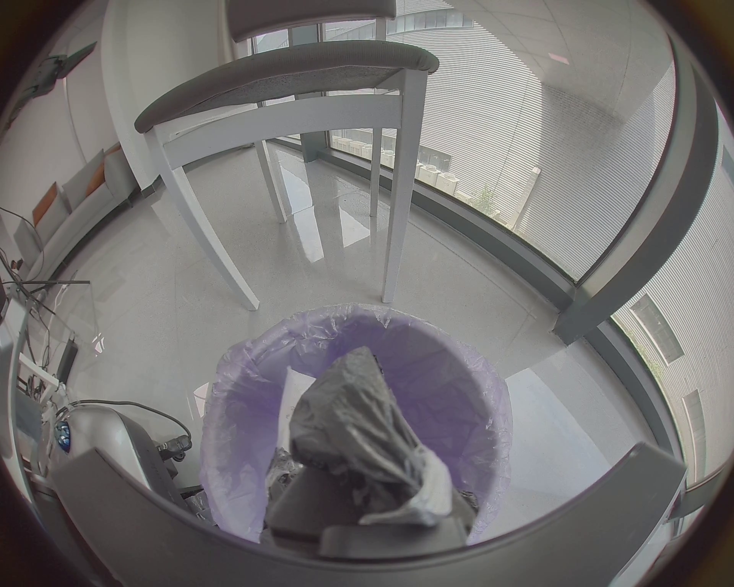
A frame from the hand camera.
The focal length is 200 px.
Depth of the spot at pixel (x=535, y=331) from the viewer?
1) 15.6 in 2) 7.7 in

1) 15.6 in

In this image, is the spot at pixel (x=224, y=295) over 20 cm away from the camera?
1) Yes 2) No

1) Yes

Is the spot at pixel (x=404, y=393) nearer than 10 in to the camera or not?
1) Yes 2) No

1) Yes

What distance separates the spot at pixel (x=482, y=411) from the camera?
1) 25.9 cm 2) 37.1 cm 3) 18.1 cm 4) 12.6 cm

4) 12.6 cm

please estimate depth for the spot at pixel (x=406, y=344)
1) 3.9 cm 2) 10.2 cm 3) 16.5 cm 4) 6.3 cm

3) 16.5 cm

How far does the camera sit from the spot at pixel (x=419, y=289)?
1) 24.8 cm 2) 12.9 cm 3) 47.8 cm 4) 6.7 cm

3) 47.8 cm

